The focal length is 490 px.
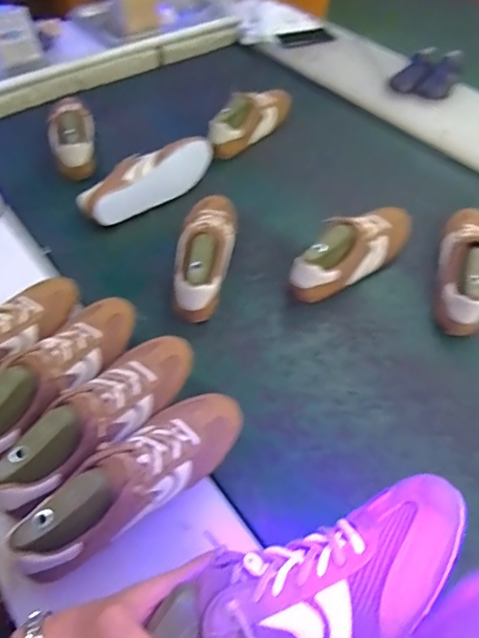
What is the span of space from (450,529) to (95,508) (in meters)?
0.33

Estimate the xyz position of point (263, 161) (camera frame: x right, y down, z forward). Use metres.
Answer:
(0.053, -0.359, 1.089)

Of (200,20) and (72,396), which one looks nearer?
(72,396)

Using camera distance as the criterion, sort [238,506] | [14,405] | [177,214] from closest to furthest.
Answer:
[14,405] < [238,506] < [177,214]

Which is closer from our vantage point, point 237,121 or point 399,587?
point 399,587

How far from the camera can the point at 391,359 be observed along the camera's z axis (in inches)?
30.79

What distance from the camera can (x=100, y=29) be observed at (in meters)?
1.31

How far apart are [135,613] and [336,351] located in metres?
0.51

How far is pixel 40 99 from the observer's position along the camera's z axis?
1174mm

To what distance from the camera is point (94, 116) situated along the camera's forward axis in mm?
1107

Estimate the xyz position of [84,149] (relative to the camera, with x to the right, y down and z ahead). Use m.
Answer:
(-0.324, -0.356, 0.987)

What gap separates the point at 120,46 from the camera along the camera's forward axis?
1.22 m

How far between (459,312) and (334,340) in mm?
200

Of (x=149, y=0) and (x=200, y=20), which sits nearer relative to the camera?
(x=149, y=0)

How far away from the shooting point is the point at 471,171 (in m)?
1.11

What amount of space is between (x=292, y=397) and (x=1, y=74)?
1.06m

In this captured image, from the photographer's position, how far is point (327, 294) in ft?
2.76

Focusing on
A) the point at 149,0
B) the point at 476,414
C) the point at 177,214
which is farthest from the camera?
the point at 149,0

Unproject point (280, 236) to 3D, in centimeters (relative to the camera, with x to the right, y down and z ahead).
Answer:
(8.0, -16.4, 96.2)

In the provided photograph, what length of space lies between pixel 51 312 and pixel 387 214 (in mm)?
616

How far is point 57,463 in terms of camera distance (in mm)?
544

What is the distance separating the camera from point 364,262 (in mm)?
860

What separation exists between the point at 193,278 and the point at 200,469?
11.69 inches
